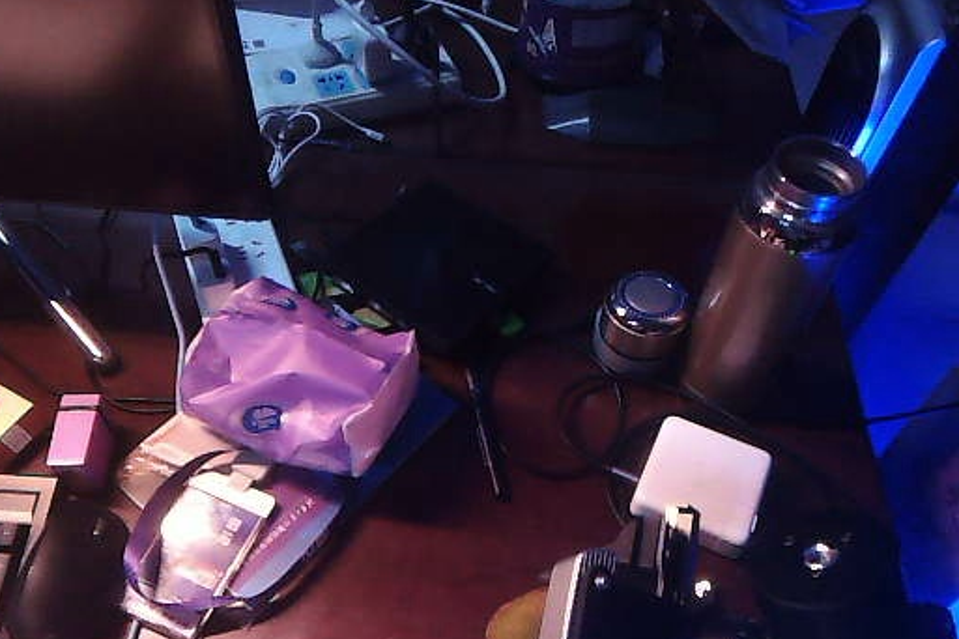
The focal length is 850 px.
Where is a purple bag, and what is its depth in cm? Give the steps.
Position in the image: (288, 378)
Edges: (195, 342), (400, 418)
Span in pixels = √((400 - 195)² + (418 - 342)²) = 219 px
True span ≈ 14.5 cm
Distance from the camera = focal length × true span / span in pixels = 850 × 14.5 / 219 = 56.3 cm
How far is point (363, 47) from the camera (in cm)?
82.2
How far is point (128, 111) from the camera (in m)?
0.497
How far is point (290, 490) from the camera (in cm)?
59.2
